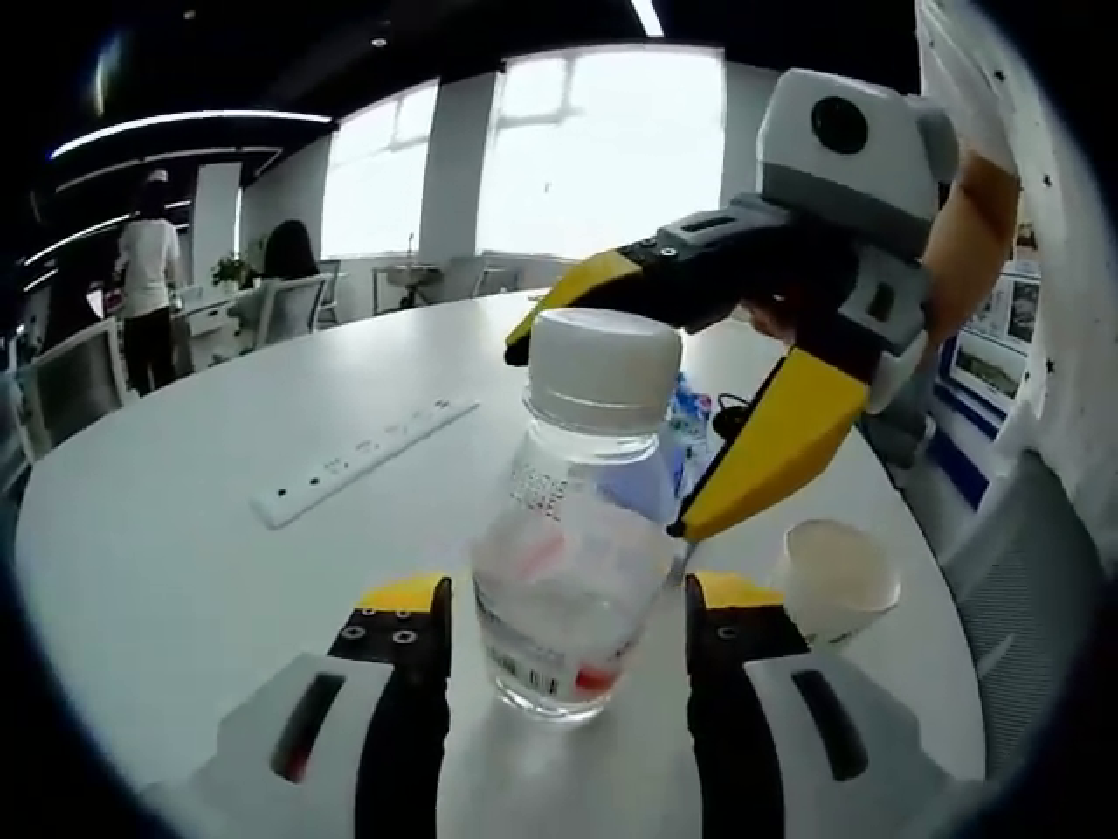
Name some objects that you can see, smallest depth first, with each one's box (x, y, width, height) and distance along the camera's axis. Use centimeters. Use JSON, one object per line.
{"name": "clear plastic bottle", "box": [472, 309, 209, 413], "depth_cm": 7.7}
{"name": "white paper cup", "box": [770, 519, 131, 128], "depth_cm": 13.0}
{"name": "white power strip", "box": [250, 399, 229, 129], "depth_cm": 22.9}
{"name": "blue plastic package", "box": [662, 372, 49, 128], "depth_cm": 41.1}
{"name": "gray office chair", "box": [252, 274, 75, 77], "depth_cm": 123.8}
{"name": "gray office chair", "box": [316, 260, 25, 67], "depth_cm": 217.4}
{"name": "gray office chair", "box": [470, 262, 51, 35], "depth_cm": 232.3}

